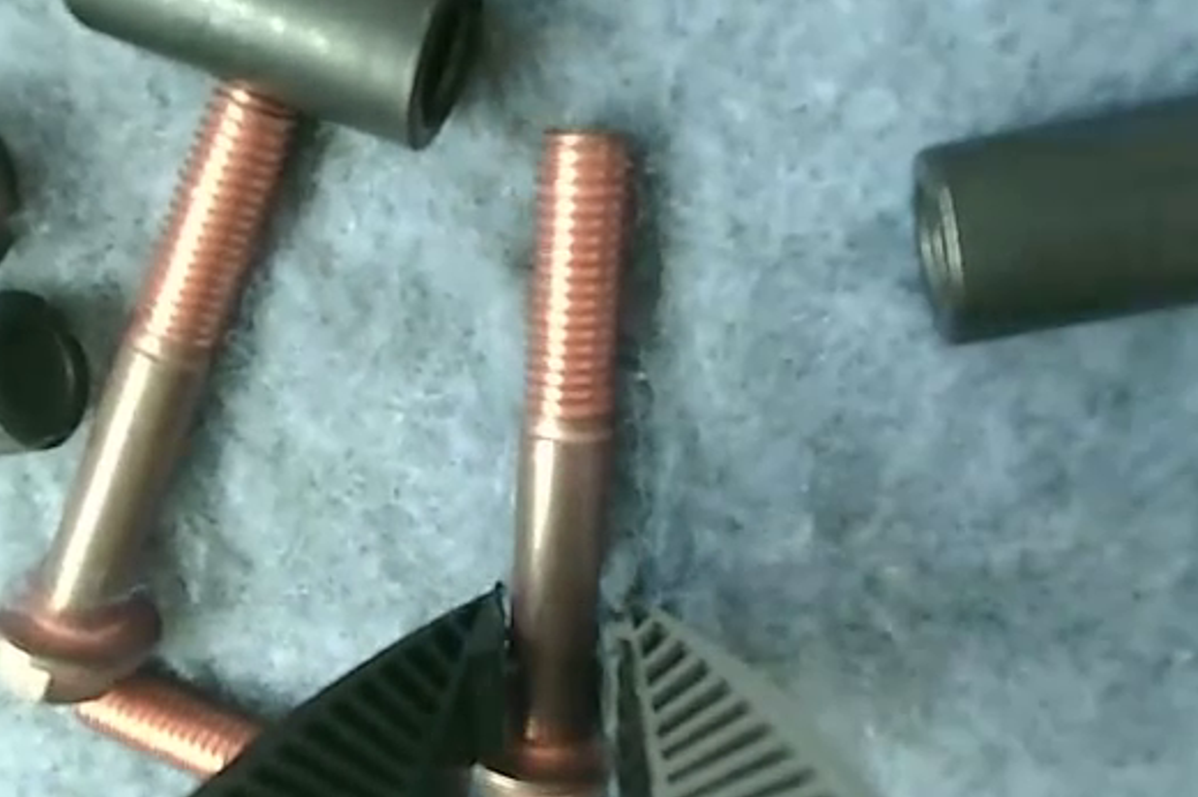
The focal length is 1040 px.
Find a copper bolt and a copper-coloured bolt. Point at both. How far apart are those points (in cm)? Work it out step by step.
Copper bolt: pixel (77, 629), depth ~ 11.9 cm
Copper-coloured bolt: pixel (549, 777), depth ~ 11.2 cm
Gap across the image ~ 5.6 cm
Depth gap = 11.9 - 11.2 = 0.7 cm
Straight-line distance = sqrt(gap across the image**2 + depth gap**2) = sqrt(5.6**2 + 0.7**2) = 5.6 cm
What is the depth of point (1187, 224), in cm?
8.3
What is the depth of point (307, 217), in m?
0.11
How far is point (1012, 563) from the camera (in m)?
0.11
